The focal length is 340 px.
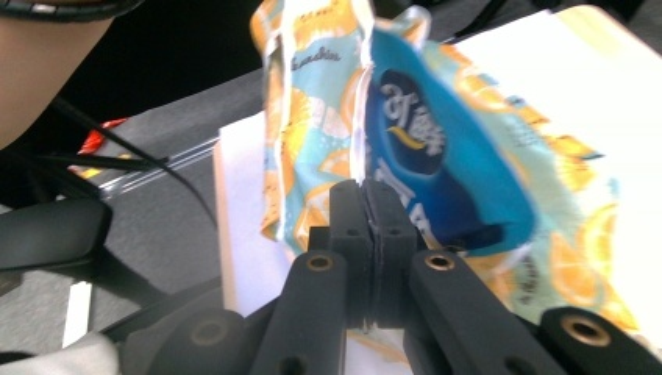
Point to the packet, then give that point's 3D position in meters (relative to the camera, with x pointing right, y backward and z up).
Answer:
(436, 157), at (0.055, -0.176, 0.015)

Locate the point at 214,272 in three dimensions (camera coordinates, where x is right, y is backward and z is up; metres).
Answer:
(-0.398, -1.164, -0.295)

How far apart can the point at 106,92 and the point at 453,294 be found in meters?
1.568

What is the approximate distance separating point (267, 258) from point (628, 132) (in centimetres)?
41.8

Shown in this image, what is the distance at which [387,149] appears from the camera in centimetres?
22.0

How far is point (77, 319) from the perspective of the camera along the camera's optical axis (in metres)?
1.248

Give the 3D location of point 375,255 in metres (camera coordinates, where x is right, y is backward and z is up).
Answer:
(0.011, -0.082, -0.017)

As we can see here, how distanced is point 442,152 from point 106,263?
543 mm

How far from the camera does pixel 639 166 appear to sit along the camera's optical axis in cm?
34.2

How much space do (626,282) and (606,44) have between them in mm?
317

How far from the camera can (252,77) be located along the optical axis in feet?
5.178

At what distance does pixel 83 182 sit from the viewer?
1.442 metres

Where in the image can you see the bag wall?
(305, 117)

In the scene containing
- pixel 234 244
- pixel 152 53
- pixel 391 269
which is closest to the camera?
pixel 391 269

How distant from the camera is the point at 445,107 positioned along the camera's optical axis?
0.157m

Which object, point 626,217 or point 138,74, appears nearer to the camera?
point 626,217

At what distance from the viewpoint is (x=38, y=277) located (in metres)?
1.397

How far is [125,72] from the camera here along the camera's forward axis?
4.081ft

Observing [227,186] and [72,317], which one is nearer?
[227,186]
